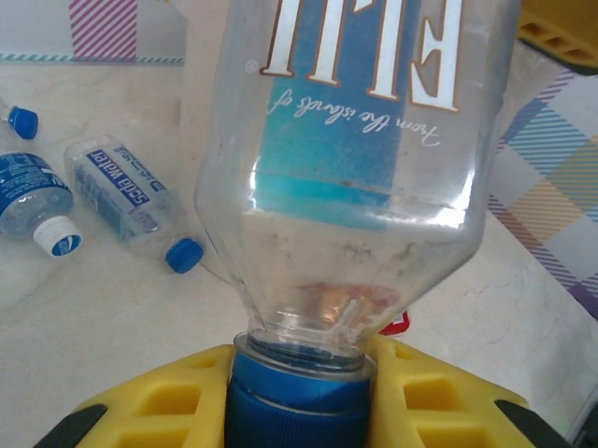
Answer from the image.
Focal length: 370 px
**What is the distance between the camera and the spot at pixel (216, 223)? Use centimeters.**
6.2 centimeters

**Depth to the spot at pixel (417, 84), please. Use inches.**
2.2 inches

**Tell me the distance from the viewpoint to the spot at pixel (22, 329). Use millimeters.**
287 millimeters

